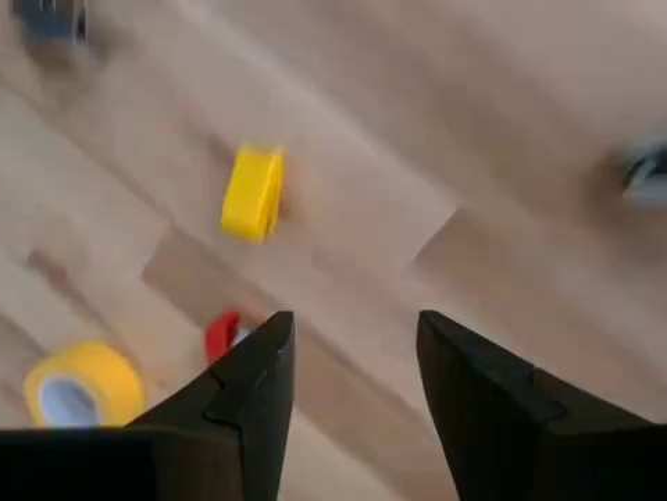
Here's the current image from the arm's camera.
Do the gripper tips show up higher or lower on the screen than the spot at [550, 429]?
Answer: higher
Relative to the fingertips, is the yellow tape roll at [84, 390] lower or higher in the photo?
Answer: lower
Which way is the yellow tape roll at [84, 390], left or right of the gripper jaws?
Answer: left
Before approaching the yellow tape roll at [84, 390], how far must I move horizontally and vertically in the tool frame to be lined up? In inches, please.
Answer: 5.6 to the left; 4.1 down
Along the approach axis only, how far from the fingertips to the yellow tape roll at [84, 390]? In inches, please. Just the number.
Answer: 4.4
